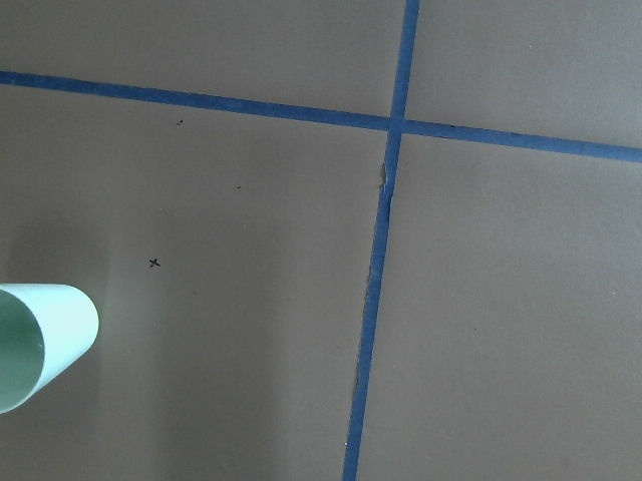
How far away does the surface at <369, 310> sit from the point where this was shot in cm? Around 34.7 cm.
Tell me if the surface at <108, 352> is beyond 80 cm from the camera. No.
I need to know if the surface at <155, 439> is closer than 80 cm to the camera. Yes.
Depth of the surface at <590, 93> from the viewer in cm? Around 34.1 cm.
